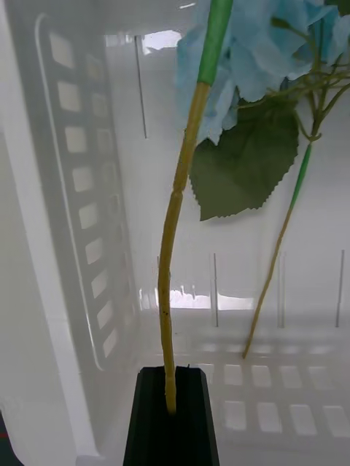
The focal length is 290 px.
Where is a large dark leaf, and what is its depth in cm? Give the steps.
Position in the image: (247, 164)
Edge pixels: (237, 124), (258, 206)
Size in the image = sqrt((258 - 237)^2 + (206 - 124)^2) = 85 px
True size ≈ 6.4 cm
Distance from the camera = focal length * true size / size in the image = 290 * 6.4 / 85 = 21.8 cm
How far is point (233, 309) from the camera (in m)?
0.265
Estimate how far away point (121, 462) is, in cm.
19.6
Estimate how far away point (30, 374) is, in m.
0.339
